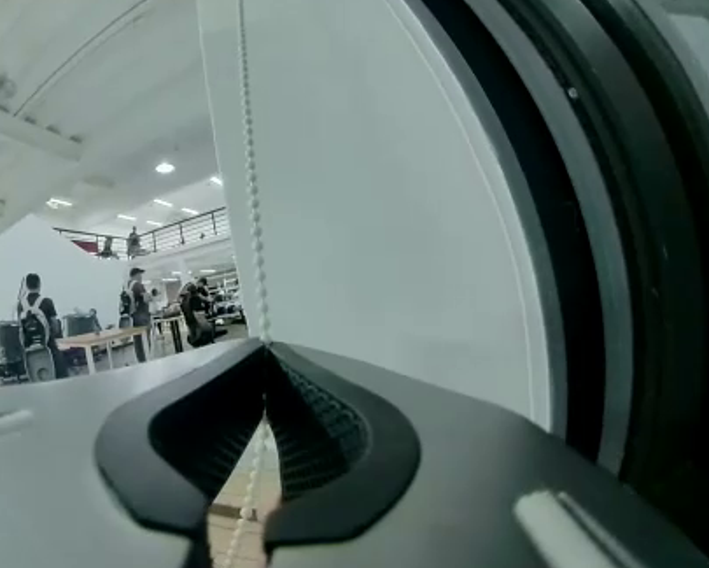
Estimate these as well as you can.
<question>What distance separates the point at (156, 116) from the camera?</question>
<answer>Approx. 50.3in</answer>
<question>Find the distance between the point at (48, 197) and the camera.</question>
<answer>Approx. 53.6in</answer>
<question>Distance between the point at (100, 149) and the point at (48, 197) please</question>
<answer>Approx. 41.3in</answer>
